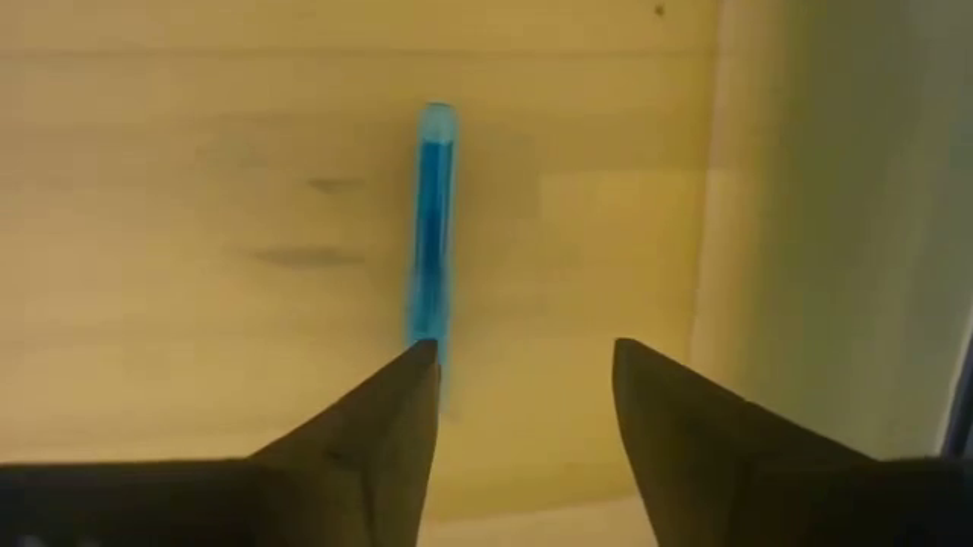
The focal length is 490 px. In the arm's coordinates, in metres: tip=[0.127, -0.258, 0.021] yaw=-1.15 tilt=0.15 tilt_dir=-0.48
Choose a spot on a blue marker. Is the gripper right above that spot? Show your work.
Blue marker: pixel (427, 321)
Going straight down, the gripper lands at: (502, 307)
Error right in the picture ≈ -0.021 m
Error up in the picture ≈ -0.003 m
Picture right, in the arm's axes = (cos(yaw), sin(yaw)) = (cos(-1.15), sin(-1.15)) = (0.408, -0.913)
Picture up, in the arm's axes = (-sin(yaw), cos(yaw)) = (0.913, 0.408)
Move = error right × picture right + error up × picture up = -0.021 × (0.408, -0.913) + (-0.003) × (0.913, 0.408) = (-0.011, 0.018) m
New position = tip + move = (0.127, -0.258) + (-0.011, 0.018) = (0.116, -0.240) m
Distance to move = √((-0.011)² + 0.018²) = 0.021 m
Lined up (within 0.02 m)? 0.021 ≥ 0.02, so no
